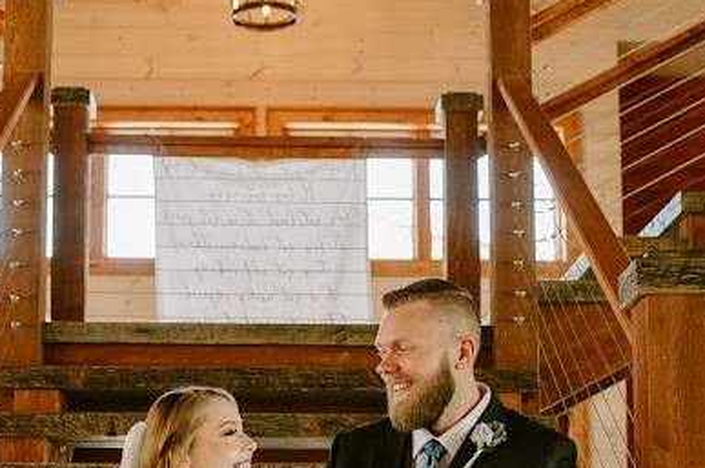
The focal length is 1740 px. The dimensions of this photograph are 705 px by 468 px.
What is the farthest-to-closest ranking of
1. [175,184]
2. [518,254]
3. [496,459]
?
1. [175,184]
2. [518,254]
3. [496,459]

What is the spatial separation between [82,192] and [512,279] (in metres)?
1.53

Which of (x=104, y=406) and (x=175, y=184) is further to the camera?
(x=175, y=184)

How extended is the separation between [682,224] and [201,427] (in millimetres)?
2505

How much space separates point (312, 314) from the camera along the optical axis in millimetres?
8423

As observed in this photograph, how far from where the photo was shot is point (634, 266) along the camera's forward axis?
12.3ft

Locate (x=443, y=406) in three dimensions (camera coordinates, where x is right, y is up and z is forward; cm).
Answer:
(18, -34, 348)

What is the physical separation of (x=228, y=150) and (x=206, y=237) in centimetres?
210

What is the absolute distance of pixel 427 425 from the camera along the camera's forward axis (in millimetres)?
3487

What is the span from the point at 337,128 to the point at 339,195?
2296 mm

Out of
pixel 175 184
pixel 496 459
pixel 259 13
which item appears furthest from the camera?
pixel 259 13

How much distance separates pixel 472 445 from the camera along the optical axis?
3442mm

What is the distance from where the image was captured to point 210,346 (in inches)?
217

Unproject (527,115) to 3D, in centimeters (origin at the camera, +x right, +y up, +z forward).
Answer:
(52, 35, 517)

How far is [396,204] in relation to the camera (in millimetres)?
10819

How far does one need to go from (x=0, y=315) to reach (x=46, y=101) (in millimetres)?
731

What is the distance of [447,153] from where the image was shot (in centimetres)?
586

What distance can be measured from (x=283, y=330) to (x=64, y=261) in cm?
87

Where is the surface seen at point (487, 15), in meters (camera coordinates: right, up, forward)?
(0.43, 0.70, 5.57)

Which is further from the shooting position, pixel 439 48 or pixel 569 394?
pixel 439 48

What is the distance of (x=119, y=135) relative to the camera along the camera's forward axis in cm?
601

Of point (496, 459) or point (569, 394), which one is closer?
point (496, 459)

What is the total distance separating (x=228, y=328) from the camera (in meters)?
5.51
